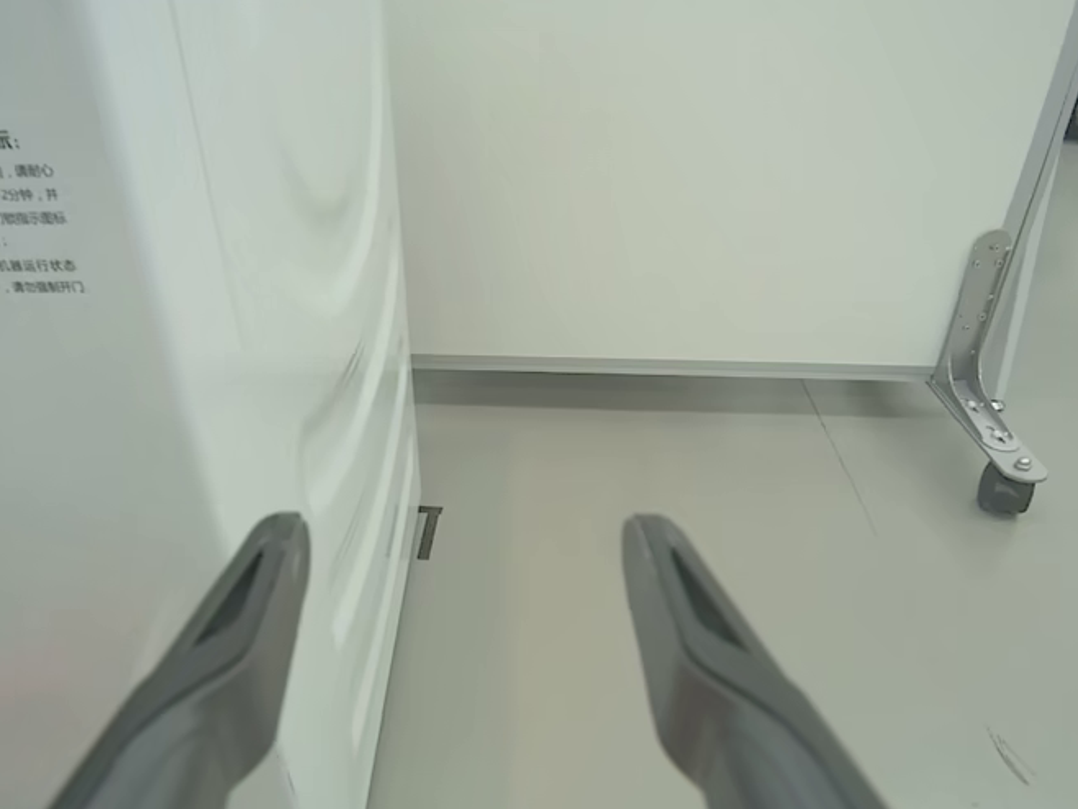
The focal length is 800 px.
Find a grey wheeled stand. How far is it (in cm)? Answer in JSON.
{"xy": [1013, 475], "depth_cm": 74.2}
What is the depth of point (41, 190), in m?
0.215
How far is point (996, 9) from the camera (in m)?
0.667
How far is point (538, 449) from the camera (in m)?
0.929
